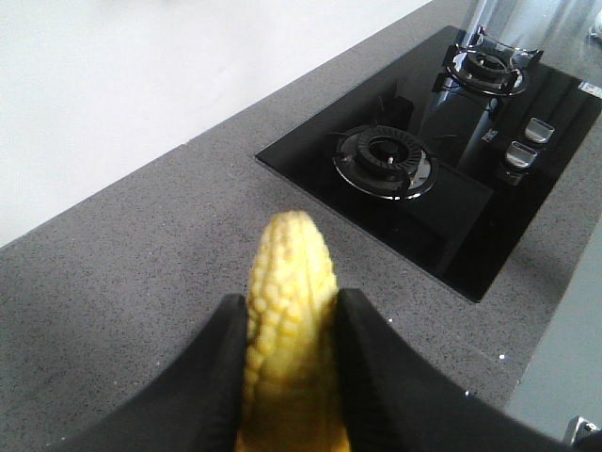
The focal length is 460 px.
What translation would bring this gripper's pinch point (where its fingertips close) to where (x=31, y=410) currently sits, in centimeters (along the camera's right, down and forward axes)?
(-26.3, 17.5, 35.1)

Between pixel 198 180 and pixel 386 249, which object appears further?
pixel 198 180

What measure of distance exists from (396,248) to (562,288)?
22.7 centimetres

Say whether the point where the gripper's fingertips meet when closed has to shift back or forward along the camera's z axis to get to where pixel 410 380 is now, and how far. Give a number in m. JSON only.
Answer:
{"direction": "back", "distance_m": 0.043}

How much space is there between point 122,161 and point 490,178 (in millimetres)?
580

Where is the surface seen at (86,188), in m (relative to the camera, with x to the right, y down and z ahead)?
(-0.290, -0.025, 0.658)

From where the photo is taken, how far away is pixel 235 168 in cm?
73.2

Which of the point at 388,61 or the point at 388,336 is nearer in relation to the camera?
the point at 388,336

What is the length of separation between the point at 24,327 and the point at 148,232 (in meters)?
0.180

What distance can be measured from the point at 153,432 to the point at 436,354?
54.4 centimetres

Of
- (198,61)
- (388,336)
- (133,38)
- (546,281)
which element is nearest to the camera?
(388,336)

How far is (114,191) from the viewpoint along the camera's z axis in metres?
0.679

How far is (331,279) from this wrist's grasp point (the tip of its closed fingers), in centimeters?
1.5

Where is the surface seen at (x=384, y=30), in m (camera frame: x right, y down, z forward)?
(0.214, -0.408, 1.084)

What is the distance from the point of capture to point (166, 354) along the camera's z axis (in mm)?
522

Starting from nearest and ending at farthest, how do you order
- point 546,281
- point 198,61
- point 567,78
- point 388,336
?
1. point 388,336
2. point 546,281
3. point 198,61
4. point 567,78

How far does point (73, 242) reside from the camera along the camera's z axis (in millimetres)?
613

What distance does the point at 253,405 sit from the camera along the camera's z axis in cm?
11.2

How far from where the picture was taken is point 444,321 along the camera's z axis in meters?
0.582

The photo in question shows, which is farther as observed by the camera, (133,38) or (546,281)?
(546,281)

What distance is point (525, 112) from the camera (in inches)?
35.71

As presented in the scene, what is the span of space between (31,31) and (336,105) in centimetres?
51.6

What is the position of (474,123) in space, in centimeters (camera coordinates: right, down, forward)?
(33.8, -15.3, 86.6)

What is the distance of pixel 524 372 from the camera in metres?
0.547

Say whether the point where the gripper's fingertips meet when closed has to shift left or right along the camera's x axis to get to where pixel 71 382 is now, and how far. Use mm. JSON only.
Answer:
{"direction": "left", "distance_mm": 233}

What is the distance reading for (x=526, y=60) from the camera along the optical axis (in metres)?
0.982

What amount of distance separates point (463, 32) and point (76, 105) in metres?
0.909
